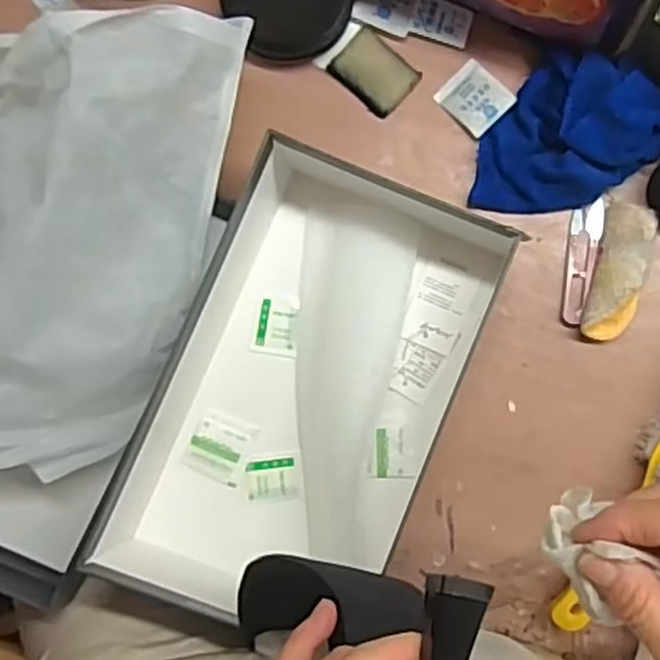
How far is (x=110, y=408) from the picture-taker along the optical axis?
0.557 metres

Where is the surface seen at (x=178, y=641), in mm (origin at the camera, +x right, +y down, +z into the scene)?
(-94, 209, 555)

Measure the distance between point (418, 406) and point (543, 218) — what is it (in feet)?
0.568

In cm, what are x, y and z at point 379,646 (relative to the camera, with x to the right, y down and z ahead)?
(2.0, 11.8, 29.1)

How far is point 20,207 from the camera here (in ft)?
1.644

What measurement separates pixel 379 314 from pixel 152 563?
0.787ft

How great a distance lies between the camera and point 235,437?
591 mm

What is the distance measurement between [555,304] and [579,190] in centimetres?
8.8

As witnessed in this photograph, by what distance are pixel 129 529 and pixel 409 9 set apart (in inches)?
17.22

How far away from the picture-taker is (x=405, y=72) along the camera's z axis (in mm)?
594

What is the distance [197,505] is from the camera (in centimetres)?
59.2

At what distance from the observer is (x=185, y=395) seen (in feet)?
1.977

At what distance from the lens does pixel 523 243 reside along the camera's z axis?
57.6 centimetres

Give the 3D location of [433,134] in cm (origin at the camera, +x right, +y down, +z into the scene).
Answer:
(8.3, -15.1, 59.1)

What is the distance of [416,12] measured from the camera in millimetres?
594

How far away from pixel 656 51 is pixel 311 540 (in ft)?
1.491

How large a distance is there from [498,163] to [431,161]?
0.055 metres

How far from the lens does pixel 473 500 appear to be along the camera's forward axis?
22.43 inches
